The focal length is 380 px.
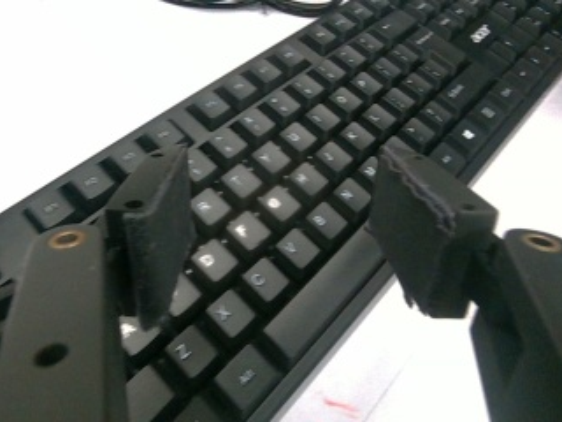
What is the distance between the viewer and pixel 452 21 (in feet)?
0.809

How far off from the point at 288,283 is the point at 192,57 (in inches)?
6.08

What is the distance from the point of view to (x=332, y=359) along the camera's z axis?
15.5 centimetres

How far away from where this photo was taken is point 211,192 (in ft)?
0.529

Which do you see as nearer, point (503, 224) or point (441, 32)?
point (503, 224)

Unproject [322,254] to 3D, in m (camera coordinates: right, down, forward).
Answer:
(0.017, 0.018, 0.160)

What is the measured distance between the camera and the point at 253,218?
160mm

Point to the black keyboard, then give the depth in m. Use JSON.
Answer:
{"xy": [306, 132], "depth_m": 0.185}

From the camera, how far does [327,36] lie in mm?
219

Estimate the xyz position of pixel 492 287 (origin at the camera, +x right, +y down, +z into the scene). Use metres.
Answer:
(0.041, 0.015, 0.077)

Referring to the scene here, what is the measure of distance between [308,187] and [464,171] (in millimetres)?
85

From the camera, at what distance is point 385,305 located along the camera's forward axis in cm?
17.0

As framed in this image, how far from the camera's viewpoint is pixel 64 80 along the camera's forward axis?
20.1cm

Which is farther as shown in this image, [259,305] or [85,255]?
[259,305]

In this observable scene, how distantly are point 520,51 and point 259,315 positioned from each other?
0.240 m

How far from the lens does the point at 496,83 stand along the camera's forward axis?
0.757 feet

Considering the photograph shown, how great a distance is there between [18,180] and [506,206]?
0.245 m
